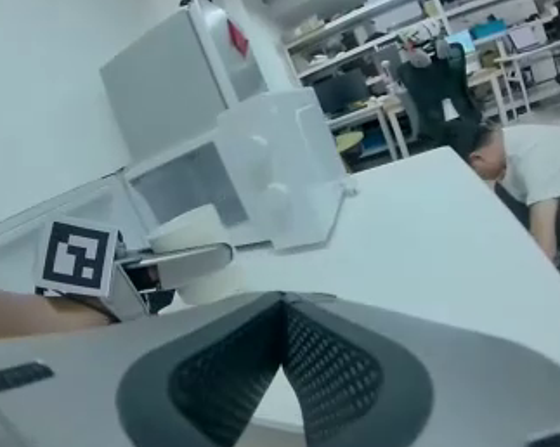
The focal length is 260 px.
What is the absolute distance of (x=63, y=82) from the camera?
2.631ft

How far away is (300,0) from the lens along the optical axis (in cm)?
292.7

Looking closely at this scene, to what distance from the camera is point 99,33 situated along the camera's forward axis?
928mm

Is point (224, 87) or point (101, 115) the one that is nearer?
point (224, 87)

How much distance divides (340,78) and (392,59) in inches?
25.52

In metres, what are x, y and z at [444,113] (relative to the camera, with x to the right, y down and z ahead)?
(1.246, -0.772, 1.638)

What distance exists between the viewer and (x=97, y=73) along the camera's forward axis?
943mm

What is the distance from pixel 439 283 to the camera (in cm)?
24.8

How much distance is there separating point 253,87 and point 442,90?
1484mm

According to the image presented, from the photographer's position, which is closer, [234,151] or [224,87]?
[234,151]

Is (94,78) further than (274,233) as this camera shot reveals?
Yes

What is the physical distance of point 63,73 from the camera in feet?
2.61

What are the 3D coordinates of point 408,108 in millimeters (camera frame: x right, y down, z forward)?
(1047, -891, 1831)

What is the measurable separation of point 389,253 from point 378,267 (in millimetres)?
28

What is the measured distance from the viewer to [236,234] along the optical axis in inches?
20.38

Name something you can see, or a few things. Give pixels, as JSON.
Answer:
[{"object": "cup", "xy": [191, 233]}]

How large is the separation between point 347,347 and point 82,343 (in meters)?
0.10

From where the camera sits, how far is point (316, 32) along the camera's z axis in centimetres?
270.8
